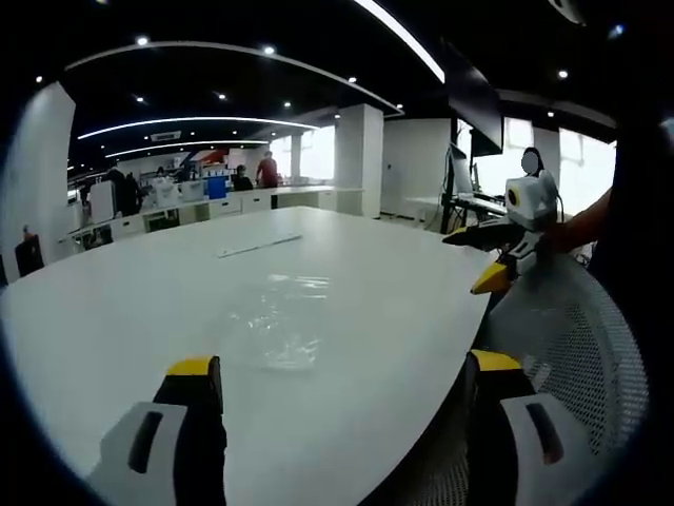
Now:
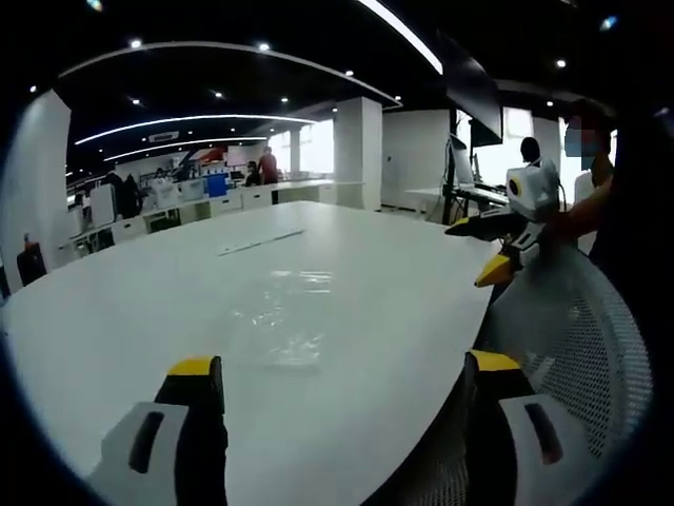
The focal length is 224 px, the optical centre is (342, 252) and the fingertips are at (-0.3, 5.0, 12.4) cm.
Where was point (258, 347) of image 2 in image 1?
[254, 349]
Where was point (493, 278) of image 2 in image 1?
[490, 286]
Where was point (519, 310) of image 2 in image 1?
[516, 318]
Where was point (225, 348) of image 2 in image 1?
[223, 349]
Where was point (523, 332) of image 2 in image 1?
[521, 340]
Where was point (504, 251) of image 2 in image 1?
[502, 259]
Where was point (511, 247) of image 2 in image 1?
[508, 255]
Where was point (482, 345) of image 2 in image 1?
[481, 348]
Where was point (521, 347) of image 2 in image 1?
[517, 355]
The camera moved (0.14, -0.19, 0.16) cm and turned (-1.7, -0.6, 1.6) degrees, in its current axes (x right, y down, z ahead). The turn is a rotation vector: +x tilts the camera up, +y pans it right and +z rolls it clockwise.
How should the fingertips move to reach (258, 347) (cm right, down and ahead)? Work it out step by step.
Match in image 1: (254, 349)
Lens distortion: too large to triangulate
Depth ≈ 25.3 cm
Right of the camera ≈ -10.7 cm
Down from the camera ≈ 12.2 cm
From the fingertips = (right, down, depth) − fingertips = (-10.7, 12.2, 25.3) − (-0.3, 5.0, 12.4) = (-10.4, 7.2, 12.9) cm
Between the fingers? no
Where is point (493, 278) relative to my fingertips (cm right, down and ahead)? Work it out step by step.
Match in image 1: (490, 286)
Lens distortion: too large to triangulate
Depth ≈ 21.4 cm
Right of the camera ≈ 17.5 cm
Down from the camera ≈ 3.1 cm
From the fingertips = (right, down, depth) − fingertips = (17.5, 3.1, 21.4) − (-0.3, 5.0, 12.4) = (17.8, -1.9, 9.0) cm
Between the fingers? no
